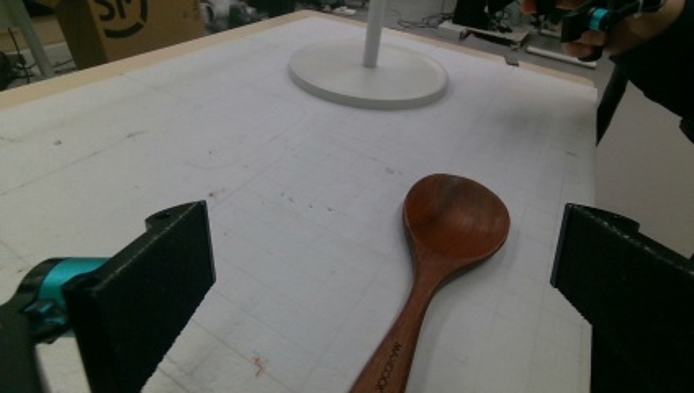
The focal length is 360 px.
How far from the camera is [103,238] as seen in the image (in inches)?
8.90

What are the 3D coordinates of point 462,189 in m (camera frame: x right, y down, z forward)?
(0.090, -0.006, 0.279)

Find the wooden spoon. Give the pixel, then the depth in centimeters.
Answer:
(446, 246), 23.1 centimeters

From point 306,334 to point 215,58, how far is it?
0.42 meters

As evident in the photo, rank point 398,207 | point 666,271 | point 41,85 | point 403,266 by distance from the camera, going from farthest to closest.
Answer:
point 41,85 → point 398,207 → point 403,266 → point 666,271

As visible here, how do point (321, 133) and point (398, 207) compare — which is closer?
point (398, 207)

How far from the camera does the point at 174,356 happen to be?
0.17 m

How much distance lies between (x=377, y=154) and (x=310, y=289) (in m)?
0.16

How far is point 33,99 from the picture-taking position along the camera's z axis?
35.7 centimetres

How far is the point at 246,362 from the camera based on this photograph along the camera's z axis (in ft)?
0.57

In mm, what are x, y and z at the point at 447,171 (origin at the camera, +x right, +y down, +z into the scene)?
(90, -23, 318)

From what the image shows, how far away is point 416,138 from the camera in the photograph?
35.8 cm

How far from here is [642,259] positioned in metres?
0.07

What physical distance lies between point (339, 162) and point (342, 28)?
1.414ft

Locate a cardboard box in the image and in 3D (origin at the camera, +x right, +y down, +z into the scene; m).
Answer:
[123,25], at (-0.840, -0.643, 1.323)

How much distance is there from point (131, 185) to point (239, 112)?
13.9cm

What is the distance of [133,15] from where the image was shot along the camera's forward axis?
1.33 meters

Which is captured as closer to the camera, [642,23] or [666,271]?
[666,271]

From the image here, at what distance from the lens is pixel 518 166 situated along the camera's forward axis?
13.18 inches
